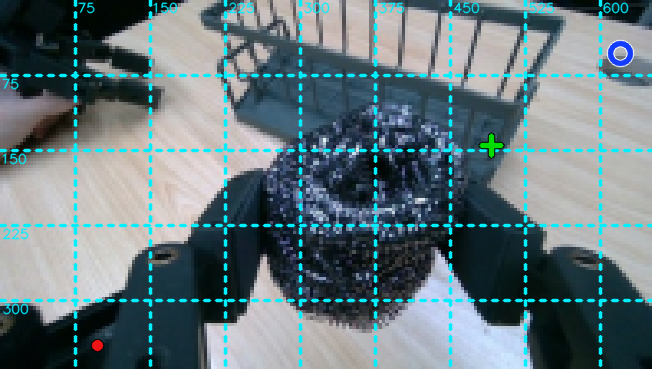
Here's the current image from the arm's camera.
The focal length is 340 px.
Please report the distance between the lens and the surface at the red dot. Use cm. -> about 6 cm
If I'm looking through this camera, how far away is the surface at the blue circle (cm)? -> about 33 cm
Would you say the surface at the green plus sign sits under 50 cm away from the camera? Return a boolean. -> true
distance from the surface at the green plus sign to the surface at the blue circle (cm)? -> about 22 cm
